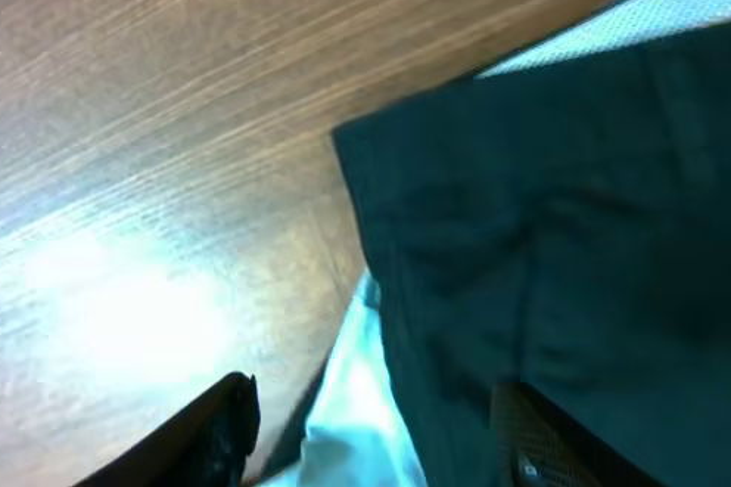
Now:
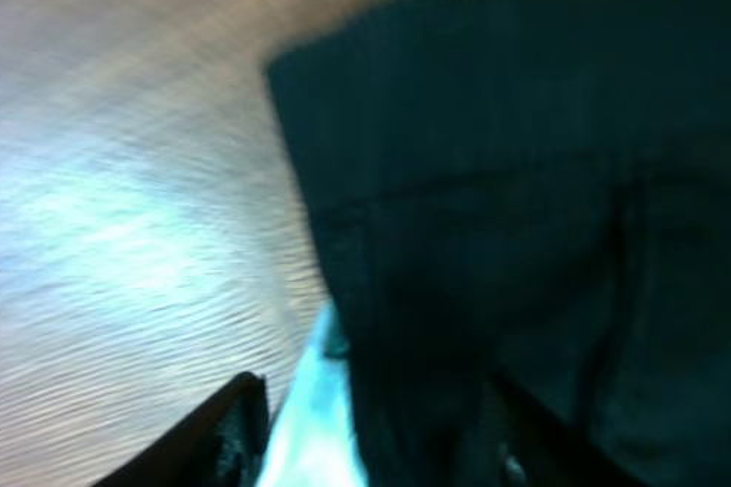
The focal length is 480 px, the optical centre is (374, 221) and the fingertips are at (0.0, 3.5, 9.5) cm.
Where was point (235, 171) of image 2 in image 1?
[311, 195]
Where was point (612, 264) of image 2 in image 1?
[524, 244]
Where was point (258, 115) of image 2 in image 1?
[328, 162]
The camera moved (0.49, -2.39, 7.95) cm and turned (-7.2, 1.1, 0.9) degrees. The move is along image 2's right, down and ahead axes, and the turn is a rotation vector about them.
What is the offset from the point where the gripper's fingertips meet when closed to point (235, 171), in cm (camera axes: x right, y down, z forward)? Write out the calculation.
Same point in image 1: (311, 195)
Lens distortion: small
Without the rotation = (311, 195) rotated by (7.2, -1.1, -0.9) degrees = (300, 135)
Parallax in x = 300 − 235 = 65 px
Pixels from centre = 300 − 374 = -74 px
Depth = (focal length × move right − pixels from centre × move ahead) ÷ parallax = (480 × 0.49 − (-74) × 7.95) ÷ 65 = (235.2 − (-588.3)) ÷ 65 = 823.5 ÷ 65 = 12.7 cm
Right of the camera = (x − centre x) × depth ÷ focal length = (235 − 374) × 12.7 ÷ 480 = -3.7 cm
Down from the camera = (y − centre y) × depth ÷ focal length = (171 − 221) × 12.7 ÷ 480 = -1.3 cm
Offset = (right, down, depth) − fingertips = (-3.7, -1.3, 12.7) − (0.0, 3.5, 9.5) = (-3.7, -4.8, 3.2) cm
Between the fingers? no
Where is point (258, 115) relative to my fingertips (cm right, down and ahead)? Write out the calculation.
Same point in image 1: (328, 162)
Lens distortion: small
Without the rotation = (328, 162) rotated by (7.2, -1.1, -0.9) degrees = (316, 100)
Parallax in x = 316 − 258 = 58 px
Pixels from centre = 316 − 374 = -58 px
Depth = (focal length × move right − pixels from centre × move ahead) ÷ parallax = (480 × 0.49 − (-58) × 7.95) ÷ 58 = (235.2 − (-461.1)) ÷ 58 = 696.3 ÷ 58 = 12.0 cm
Right of the camera = (x − centre x) × depth ÷ focal length = (258 − 374) × 12.0 ÷ 480 = -2.9 cm
Down from the camera = (y − centre y) × depth ÷ focal length = (115 − 221) × 12.0 ÷ 480 = -2.6 cm
Offset = (right, down, depth) − fingertips = (-2.9, -2.6, 12.0) − (0.0, 3.5, 9.5) = (-2.9, -6.1, 2.5) cm
Between the fingers? no
